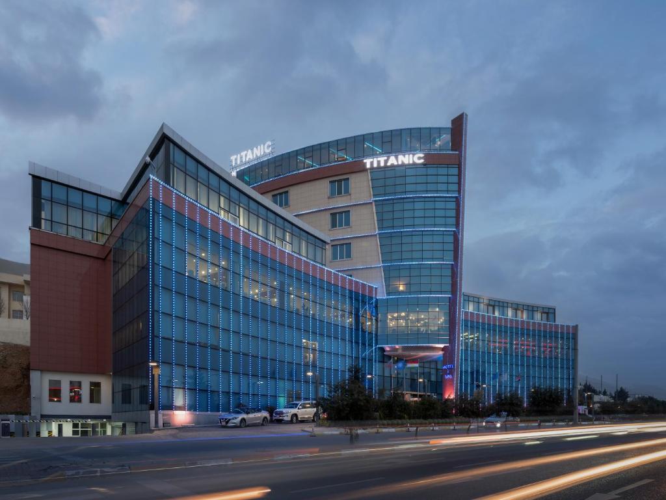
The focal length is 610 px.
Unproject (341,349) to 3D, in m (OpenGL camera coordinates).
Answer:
(1.09, -12.40, -75.19)

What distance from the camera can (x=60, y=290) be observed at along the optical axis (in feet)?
183

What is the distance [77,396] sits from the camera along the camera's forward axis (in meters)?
55.6

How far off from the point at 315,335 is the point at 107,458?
47.8 m

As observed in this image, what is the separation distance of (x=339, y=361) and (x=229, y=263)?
84.3 ft

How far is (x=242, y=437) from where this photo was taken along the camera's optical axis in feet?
112

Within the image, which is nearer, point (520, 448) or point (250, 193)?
point (520, 448)

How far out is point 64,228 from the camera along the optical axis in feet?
185

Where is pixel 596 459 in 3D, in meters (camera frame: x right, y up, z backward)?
(9.65, -7.69, -22.19)

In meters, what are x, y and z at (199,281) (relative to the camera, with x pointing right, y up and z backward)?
(-10.99, -2.59, -49.75)

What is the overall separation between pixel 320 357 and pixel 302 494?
56476mm

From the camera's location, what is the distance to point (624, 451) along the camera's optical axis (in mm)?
26031

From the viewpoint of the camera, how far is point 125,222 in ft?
170

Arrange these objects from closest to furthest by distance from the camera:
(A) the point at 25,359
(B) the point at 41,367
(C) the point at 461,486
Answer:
(C) the point at 461,486 < (B) the point at 41,367 < (A) the point at 25,359

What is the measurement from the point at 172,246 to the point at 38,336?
1719cm

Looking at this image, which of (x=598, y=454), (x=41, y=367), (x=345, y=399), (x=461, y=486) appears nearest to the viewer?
(x=461, y=486)

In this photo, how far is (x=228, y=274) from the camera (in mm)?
54031

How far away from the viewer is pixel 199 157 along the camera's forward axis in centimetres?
5166

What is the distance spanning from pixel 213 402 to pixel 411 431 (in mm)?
16644

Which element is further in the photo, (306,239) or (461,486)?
(306,239)

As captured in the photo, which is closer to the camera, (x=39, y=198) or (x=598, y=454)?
(x=598, y=454)

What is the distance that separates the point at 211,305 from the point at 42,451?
2661cm

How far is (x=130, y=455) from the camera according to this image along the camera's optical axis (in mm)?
23781
